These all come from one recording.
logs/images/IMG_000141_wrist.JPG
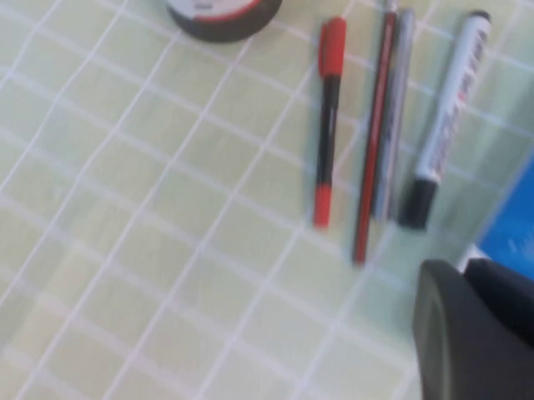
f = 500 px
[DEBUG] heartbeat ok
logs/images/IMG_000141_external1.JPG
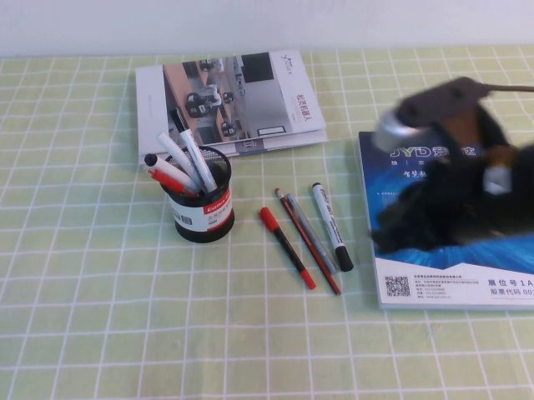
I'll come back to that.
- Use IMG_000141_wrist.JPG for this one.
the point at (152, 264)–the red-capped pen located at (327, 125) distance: 14.2 cm.
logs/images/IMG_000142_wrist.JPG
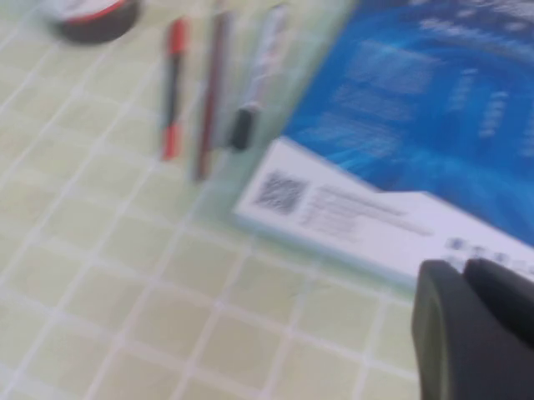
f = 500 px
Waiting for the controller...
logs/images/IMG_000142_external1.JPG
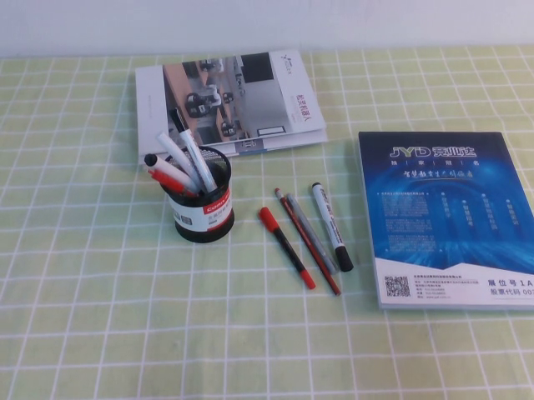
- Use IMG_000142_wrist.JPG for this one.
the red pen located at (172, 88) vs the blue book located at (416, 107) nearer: The blue book.
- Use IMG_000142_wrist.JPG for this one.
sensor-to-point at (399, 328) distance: 30.0 cm.
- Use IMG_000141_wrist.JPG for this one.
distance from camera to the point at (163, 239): 32.2 cm.
